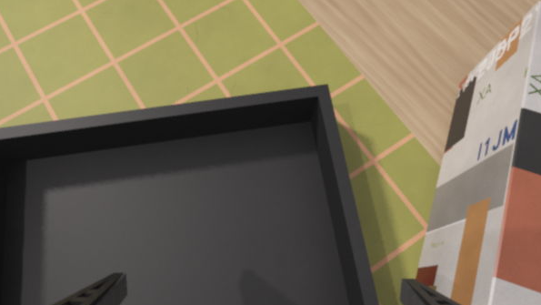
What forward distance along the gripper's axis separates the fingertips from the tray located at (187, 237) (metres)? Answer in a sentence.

To be level with the tray located at (187, 237), the gripper must still advance 0.091 metres.

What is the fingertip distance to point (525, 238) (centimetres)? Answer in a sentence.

Distance from the claw tips to point (525, 238) is estimated at 11.2 centimetres.

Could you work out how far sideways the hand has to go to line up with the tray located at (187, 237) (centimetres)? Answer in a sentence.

The side offset from the fingertips to the tray located at (187, 237) works out to 4.8 centimetres left.

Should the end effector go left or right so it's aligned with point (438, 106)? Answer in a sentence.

From the hand's current position, point (438, 106) is to the right.

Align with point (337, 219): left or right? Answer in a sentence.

Relative to the end effector, point (337, 219) falls on the right.

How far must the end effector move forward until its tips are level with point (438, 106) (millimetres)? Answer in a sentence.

Only counting the approach direction, point (438, 106) is forward of the fingertip plane by 142 millimetres.

